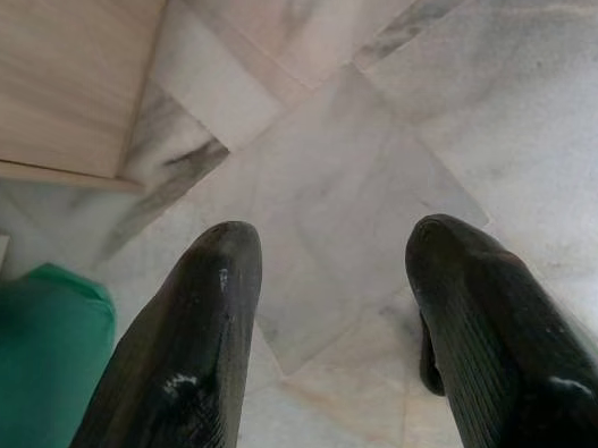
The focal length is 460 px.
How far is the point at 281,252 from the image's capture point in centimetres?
73.1

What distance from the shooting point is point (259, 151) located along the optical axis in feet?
2.430

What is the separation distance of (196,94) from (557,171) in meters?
0.571

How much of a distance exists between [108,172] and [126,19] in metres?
0.217

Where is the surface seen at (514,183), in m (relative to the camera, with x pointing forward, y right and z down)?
(0.664, 0.315, -0.060)

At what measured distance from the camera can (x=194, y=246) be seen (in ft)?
0.294

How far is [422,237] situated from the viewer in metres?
0.099

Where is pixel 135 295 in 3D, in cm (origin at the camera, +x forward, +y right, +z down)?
(78.6, -27.5, 12.0)

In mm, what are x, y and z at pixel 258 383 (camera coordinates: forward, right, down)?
(732, -63, 250)

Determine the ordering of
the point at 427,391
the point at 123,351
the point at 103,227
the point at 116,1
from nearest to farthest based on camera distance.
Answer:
the point at 123,351 < the point at 116,1 < the point at 427,391 < the point at 103,227

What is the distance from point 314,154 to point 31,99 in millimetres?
391

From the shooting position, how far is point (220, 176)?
2.471ft

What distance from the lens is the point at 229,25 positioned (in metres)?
0.752

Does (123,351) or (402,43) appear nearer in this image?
(123,351)

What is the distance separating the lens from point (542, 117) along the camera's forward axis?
65.8cm

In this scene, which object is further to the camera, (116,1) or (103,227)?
(103,227)

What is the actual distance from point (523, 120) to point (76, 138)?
619 millimetres

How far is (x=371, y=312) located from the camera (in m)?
0.702

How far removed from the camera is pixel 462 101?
67.9 centimetres

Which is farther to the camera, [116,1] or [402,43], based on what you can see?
[402,43]

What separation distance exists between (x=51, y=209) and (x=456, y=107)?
0.712m

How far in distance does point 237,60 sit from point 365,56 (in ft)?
0.688

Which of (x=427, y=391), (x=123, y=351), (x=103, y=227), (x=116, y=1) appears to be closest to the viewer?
(x=123, y=351)
